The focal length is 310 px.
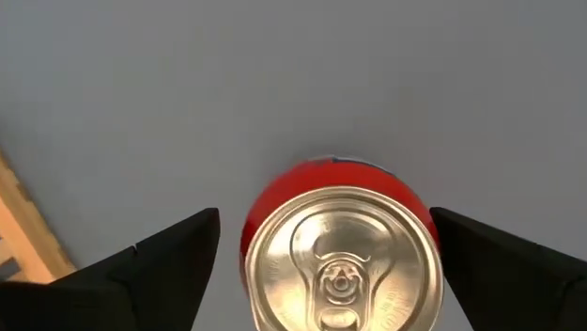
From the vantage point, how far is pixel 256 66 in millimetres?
219

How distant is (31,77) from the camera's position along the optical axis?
9.18 inches

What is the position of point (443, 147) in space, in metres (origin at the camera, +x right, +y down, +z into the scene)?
(0.105, -0.013, 0.212)

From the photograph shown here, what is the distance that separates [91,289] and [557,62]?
276 mm

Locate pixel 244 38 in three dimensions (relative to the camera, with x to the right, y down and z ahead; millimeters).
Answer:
(-35, -91, 219)

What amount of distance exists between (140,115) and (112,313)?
203 mm

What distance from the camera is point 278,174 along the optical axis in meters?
0.222

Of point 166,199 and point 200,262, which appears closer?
point 200,262

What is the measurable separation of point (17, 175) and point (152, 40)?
0.151 meters

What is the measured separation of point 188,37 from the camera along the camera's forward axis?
0.728ft

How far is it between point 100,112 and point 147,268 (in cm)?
21.2

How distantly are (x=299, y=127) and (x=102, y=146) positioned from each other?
15.1 cm

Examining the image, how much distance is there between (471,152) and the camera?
0.210 m

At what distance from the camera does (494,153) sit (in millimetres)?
209

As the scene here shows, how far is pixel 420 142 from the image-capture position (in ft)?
0.698

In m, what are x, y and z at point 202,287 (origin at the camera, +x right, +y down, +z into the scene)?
(-0.028, 0.037, 0.093)

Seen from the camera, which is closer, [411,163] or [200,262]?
[200,262]

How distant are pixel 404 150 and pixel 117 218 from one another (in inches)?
8.70

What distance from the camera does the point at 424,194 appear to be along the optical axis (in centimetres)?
21.4

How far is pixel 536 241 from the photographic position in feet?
0.689
